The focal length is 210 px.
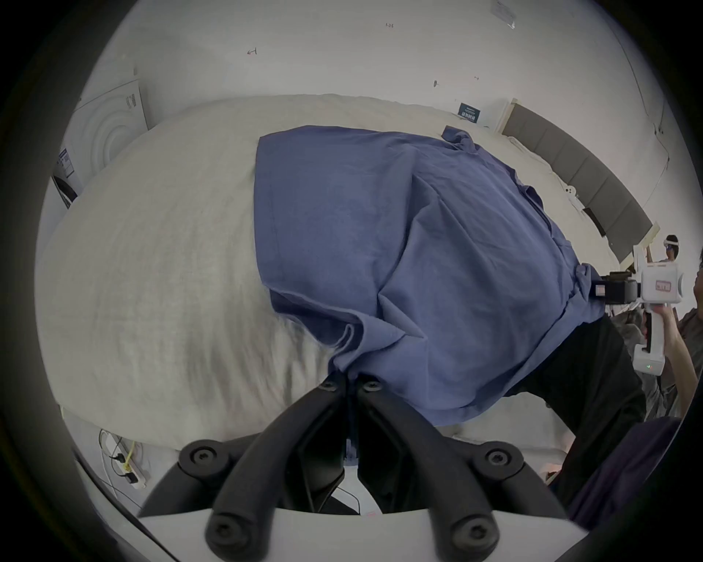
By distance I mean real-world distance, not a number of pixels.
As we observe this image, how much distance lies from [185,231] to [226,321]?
0.12 meters

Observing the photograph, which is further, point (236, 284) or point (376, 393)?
point (236, 284)

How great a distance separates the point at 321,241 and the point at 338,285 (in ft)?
0.15

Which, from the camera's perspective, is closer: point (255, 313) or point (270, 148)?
point (255, 313)

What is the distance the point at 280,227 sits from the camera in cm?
18.3

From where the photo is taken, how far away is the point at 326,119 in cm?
39.1

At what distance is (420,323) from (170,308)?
0.663ft

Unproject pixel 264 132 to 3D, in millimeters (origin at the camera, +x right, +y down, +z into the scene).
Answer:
(-171, -291, 314)

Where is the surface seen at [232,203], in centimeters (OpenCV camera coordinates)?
(-13.3, -8.7, 19.6)

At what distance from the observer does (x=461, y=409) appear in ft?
0.42

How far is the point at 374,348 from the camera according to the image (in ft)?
0.37

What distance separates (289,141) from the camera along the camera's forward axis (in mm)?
285

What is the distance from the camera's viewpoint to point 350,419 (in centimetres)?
8.3

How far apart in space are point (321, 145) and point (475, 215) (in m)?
0.26

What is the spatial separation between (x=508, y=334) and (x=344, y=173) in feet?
0.86

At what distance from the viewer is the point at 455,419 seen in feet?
0.40

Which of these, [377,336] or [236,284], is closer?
[377,336]

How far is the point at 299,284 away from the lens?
0.16 m

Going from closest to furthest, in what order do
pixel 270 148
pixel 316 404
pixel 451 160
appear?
pixel 316 404 → pixel 270 148 → pixel 451 160

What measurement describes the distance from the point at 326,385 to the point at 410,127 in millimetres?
617

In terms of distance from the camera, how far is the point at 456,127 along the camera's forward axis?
631 millimetres

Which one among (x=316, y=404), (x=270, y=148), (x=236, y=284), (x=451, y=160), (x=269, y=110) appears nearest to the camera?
(x=316, y=404)

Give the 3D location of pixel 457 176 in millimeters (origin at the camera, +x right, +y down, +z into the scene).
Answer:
(188, -188, 309)
